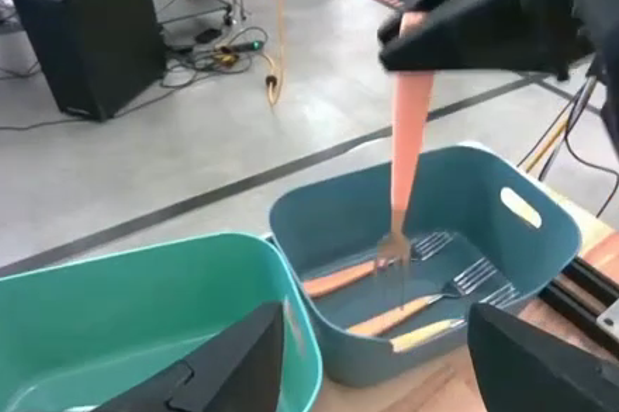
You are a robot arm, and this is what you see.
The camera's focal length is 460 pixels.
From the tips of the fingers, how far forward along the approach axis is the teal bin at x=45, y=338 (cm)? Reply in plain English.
Roughly 24.4 cm ahead of the tips.
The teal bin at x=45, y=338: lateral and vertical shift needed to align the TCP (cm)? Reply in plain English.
The move is 26.4 cm left and 15.8 cm down.
